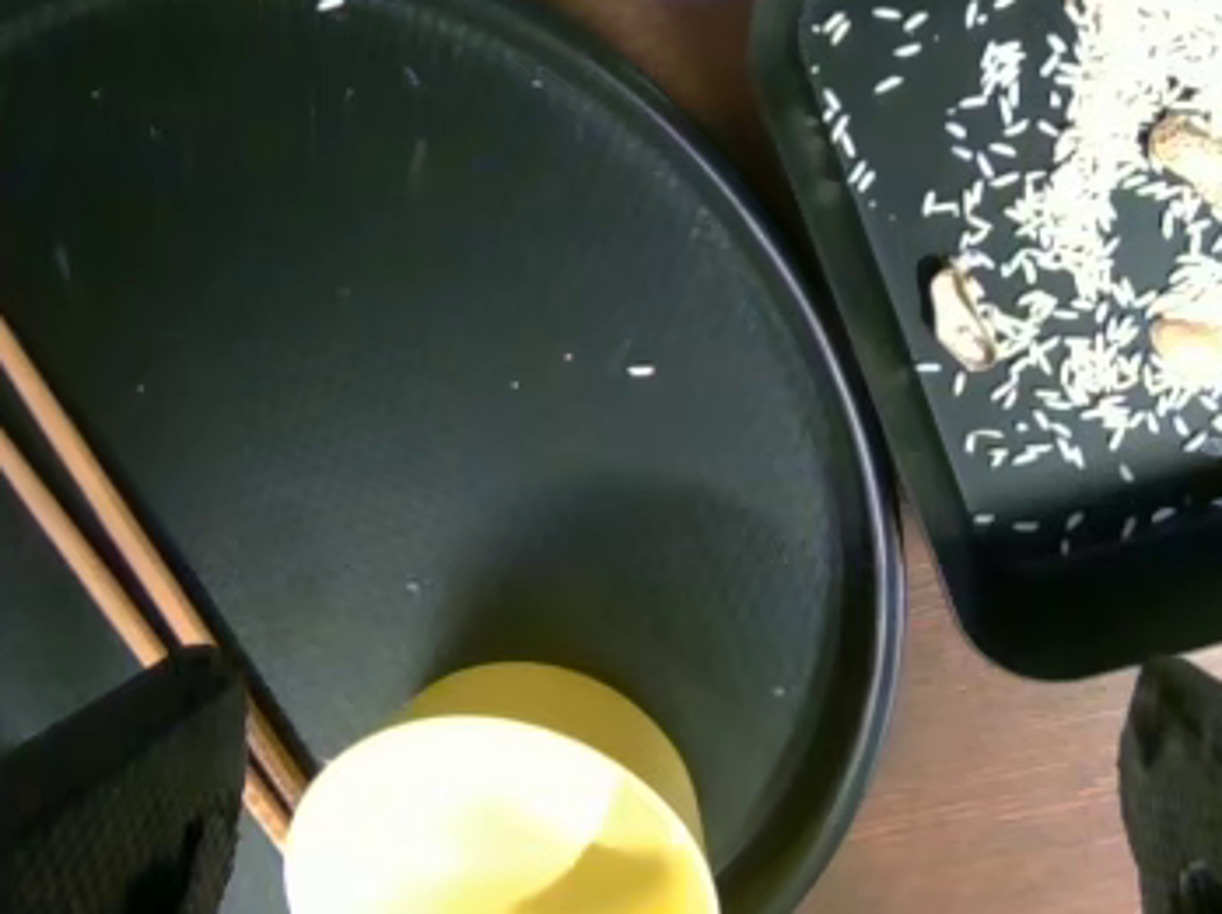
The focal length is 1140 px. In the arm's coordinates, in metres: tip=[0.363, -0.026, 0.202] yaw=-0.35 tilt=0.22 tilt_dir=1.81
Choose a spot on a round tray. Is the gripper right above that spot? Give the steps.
Round tray: at (446, 194)
Where the gripper would land: (776, 252)
Error right in the picture ≈ -0.089 m
Error up in the picture ≈ 0.009 m
Picture right, in the arm's axes = (cos(yaw), sin(yaw)) = (cos(-0.35), sin(-0.35)) = (0.939, -0.343)
Picture up, in the arm's axes = (-sin(yaw), cos(yaw)) = (0.343, 0.939)
Move = error right × picture right + error up × picture up = -0.089 × (0.939, -0.343) + 0.009 × (0.343, 0.939) = (-0.080, 0.039) m
Goal = tip + move = (0.363, -0.026) + (-0.080, 0.039) = (0.283, 0.013) m
Distance to move = √((-0.080)² + 0.039²) = 0.089 m
Lined up (within 0.02 m)? 0.089 ≥ 0.02, so no
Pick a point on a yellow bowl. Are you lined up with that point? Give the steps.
Yellow bowl: at (495, 807)
Where the gripper would land: (776, 252)
Error right in the picture ≈ -0.082 m
Error up in the picture ≈ -0.182 m
Picture right, in the arm's axes = (cos(yaw), sin(yaw)) = (cos(-0.35), sin(-0.35)) = (0.939, -0.343)
Picture up, in the arm's axes = (-sin(yaw), cos(yaw)) = (0.343, 0.939)
Move = error right × picture right + error up × picture up = -0.082 × (0.939, -0.343) + (-0.182) × (0.343, 0.939) = (-0.139, -0.143) m
Goal = tip + move = (0.363, -0.026) + (-0.139, -0.143) = (0.224, -0.169) m
Distance to move = √((-0.139)² + (-0.143)²) = 0.199 m
Lined up (within 0.02 m)? 0.199 ≥ 0.02, so no
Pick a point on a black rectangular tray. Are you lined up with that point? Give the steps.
Black rectangular tray: at (968, 509)
Where the gripper would land: (776, 252)
Error right in the picture ≈ 0.053 m
Error up in the picture ≈ -0.073 m
Picture right, in the arm's axes = (cos(yaw), sin(yaw)) = (cos(-0.35), sin(-0.35)) = (0.939, -0.343)
Picture up, in the arm's axes = (-sin(yaw), cos(yaw)) = (0.343, 0.939)
Move = error right × picture right + error up × picture up = 0.053 × (0.939, -0.343) + (-0.073) × (0.343, 0.939) = (0.025, -0.087) m
Goal = tip + move = (0.363, -0.026) + (0.025, -0.087) = (0.388, -0.113) m
Distance to move = √(0.025² + (-0.087)²) = 0.091 m
Lined up (within 0.02 m)? 0.091 ≥ 0.02, so no
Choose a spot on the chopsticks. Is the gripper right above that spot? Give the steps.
Chopsticks: at (71, 449)
Where the gripper would land: (776, 252)
Error right in the picture ≈ -0.208 m
Error up in the picture ≈ -0.072 m
Picture right, in the arm's axes = (cos(yaw), sin(yaw)) = (cos(-0.35), sin(-0.35)) = (0.939, -0.343)
Picture up, in the arm's axes = (-sin(yaw), cos(yaw)) = (0.343, 0.939)
Move = error right × picture right + error up × picture up = -0.208 × (0.939, -0.343) + (-0.072) × (0.343, 0.939) = (-0.220, 0.004) m
Goal = tip + move = (0.363, -0.026) + (-0.220, 0.004) = (0.143, -0.022) m
Distance to move = √((-0.220)² + 0.004²) = 0.220 m
Lined up (within 0.02 m)? 0.220 ≥ 0.02, so no
